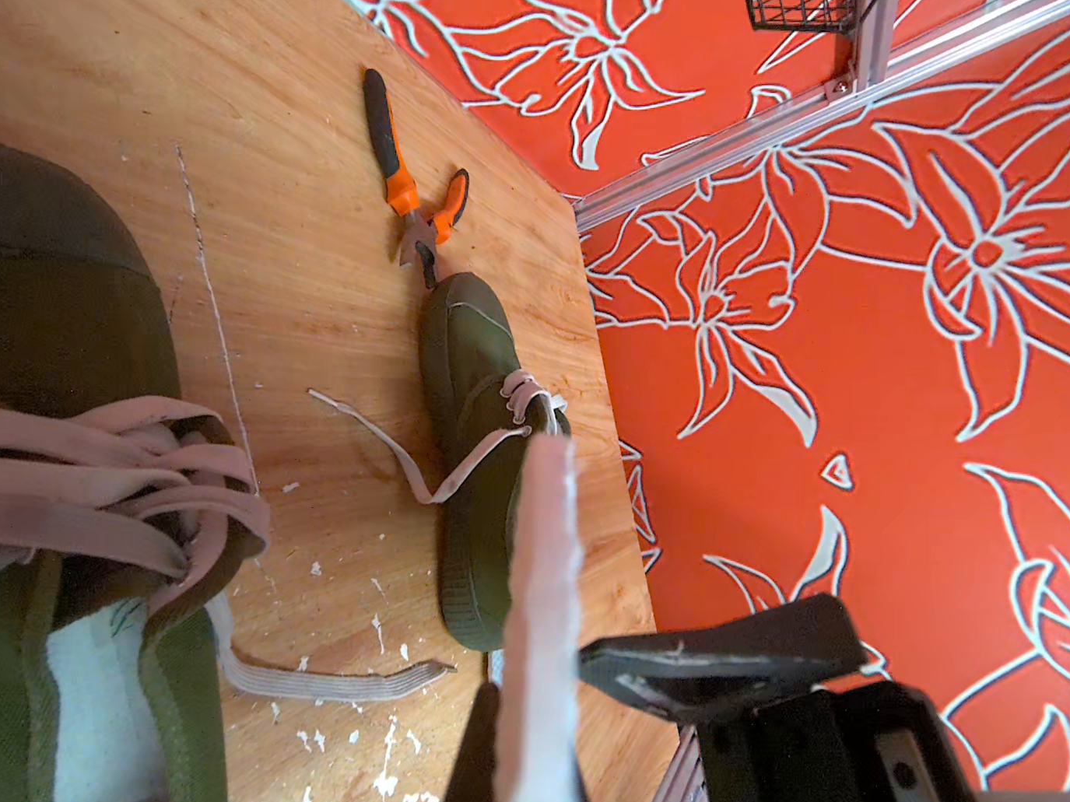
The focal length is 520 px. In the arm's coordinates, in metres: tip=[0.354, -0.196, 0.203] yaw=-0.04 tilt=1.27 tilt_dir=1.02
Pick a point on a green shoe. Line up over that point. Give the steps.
Green shoe: at (11, 714)
Where the gripper would land: (156, 715)
Gap right in the picture ≈ -0.031 m
Gap up in the picture ≈ 0.000 m
Picture right, in the arm's axes = (cos(yaw), sin(yaw)) = (cos(-0.04), sin(-0.04)) = (0.999, -0.040)
Picture up, in the arm's axes = (-sin(yaw), cos(yaw)) = (0.040, 0.999)
Move = gap right * picture right + gap up * picture up = -0.031 * (0.999, -0.040) + 0.000 * (0.040, 0.999) = (-0.031, 0.001) m
Target = tip + move = (0.354, -0.196) + (-0.031, 0.001) = (0.323, -0.195) m
Length of the move = sqrt((-0.031)^2 + 0.001^2) = 0.031 m
Lined up to begin with (within 0.02 m)? 0.031 >= 0.02, so no
